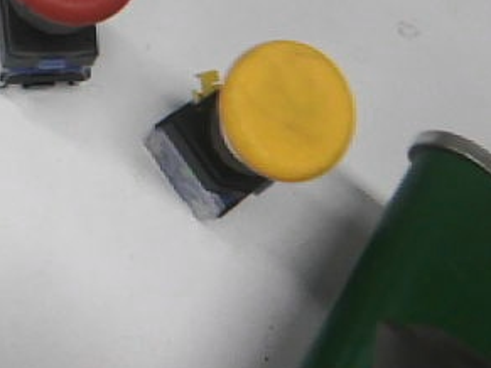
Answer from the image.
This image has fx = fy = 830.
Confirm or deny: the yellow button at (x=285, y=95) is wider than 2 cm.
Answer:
Yes.
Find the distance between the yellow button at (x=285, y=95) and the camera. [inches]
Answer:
8.6 in.
